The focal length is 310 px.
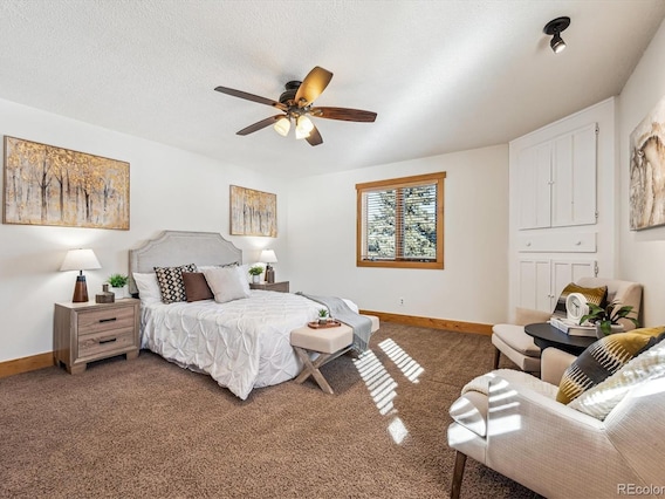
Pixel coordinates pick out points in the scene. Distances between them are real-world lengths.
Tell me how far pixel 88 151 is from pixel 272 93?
88.0 inches

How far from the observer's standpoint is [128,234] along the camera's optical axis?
367 cm

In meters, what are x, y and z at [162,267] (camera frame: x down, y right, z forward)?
(0.23, -2.14, 3.82)

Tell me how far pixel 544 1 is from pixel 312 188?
14.3 ft

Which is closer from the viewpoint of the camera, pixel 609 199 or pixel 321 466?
pixel 321 466

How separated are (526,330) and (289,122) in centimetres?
241

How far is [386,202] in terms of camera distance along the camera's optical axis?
5192mm

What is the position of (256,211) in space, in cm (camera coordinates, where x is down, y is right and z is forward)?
(-66, -132, 539)

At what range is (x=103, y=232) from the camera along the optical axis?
3.44 metres

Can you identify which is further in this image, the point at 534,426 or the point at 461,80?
the point at 461,80

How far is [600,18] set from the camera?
1.96 m

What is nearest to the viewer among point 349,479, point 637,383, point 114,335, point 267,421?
point 637,383

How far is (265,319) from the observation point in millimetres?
2661

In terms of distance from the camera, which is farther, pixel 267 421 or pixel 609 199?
pixel 609 199

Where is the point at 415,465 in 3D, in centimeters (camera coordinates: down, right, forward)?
(115, 43, 169)

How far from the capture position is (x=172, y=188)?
4.14 meters

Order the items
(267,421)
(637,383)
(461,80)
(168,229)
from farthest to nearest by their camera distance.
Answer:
1. (168,229)
2. (461,80)
3. (267,421)
4. (637,383)

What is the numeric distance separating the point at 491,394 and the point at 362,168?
4412 mm

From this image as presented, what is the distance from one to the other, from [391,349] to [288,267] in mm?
2990

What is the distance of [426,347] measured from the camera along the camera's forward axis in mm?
3743

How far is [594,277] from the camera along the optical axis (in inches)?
127

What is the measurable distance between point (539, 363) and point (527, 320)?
0.67 meters

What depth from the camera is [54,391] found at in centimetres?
245
